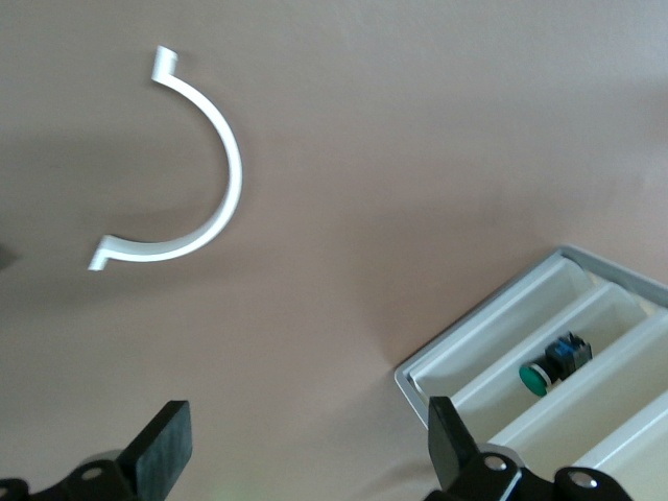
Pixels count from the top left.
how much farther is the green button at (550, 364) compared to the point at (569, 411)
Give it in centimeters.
6.8
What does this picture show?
A robot gripper's dark fingers are over a plain beige-brown surface with a white curved piece and a light tray with long compartments that holds a small black part with a green end.
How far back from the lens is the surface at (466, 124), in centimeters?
41.7
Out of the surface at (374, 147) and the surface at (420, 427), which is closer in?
surface at (374, 147)
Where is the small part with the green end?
It is in one of the long compartments of the light-coloured tray.
